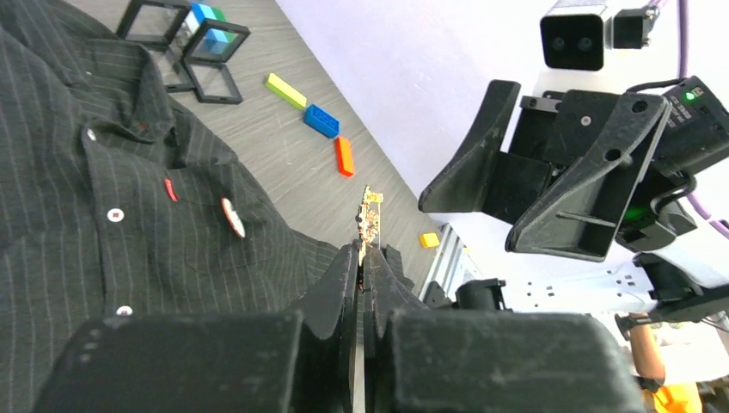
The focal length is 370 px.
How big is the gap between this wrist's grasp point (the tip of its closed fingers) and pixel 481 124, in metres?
0.168

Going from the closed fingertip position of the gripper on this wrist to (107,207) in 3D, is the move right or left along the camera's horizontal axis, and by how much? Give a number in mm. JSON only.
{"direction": "left", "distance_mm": 214}

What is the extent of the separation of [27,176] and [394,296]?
1.171 ft

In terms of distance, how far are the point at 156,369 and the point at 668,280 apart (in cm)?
62.6

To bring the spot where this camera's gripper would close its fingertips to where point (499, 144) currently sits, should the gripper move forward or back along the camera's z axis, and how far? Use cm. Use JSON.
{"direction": "forward", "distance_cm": 12.2}

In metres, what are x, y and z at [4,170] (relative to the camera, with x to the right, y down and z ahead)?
(-0.286, -0.029, 0.292)

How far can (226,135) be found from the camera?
507mm

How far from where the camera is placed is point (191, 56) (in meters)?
0.505

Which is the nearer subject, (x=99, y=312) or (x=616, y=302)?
(x=99, y=312)

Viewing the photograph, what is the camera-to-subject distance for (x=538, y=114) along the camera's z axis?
27.2cm

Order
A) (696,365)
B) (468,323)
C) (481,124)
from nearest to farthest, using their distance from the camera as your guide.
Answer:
(468,323) < (481,124) < (696,365)

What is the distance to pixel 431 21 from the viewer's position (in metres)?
0.704

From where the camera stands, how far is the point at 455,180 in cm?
25.3

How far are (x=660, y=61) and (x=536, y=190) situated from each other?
554 mm

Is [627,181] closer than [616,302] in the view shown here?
Yes

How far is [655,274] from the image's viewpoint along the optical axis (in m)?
0.499

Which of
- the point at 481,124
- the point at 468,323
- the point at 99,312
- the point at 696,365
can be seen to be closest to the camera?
the point at 468,323

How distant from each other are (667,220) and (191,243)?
16.67 inches

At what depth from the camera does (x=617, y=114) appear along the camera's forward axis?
214mm

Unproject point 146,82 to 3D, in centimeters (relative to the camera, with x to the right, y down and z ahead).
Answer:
(-23.8, -13.7, 40.1)

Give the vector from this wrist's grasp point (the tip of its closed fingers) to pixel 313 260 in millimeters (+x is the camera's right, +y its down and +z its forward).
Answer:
(-68, 55, 371)

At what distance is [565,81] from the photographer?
66.6cm

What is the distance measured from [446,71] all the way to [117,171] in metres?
0.610

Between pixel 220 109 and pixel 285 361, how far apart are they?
542 mm

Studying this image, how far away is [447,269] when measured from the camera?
0.796 meters

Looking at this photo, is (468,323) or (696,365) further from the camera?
(696,365)

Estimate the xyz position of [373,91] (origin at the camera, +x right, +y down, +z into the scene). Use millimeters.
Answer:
(19, -250, 801)
